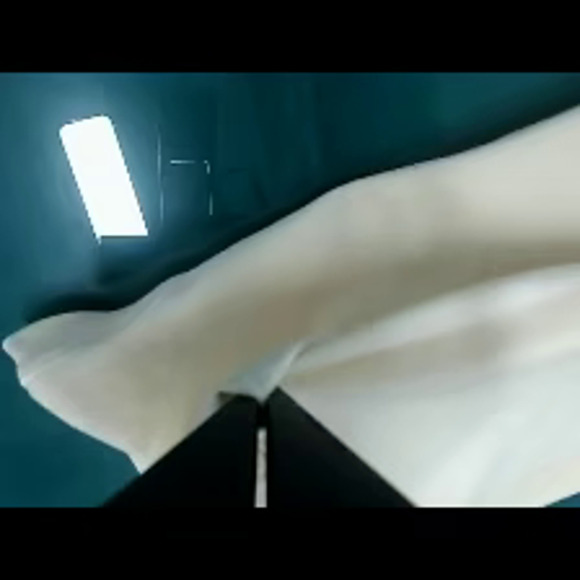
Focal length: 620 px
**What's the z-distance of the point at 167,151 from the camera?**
That's 8.7 in.

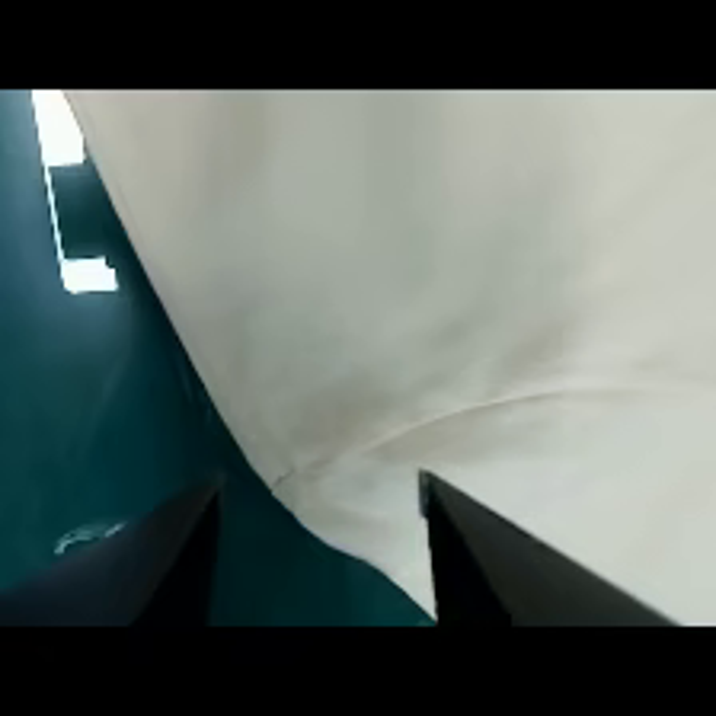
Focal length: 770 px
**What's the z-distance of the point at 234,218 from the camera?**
That's 7.3 in.

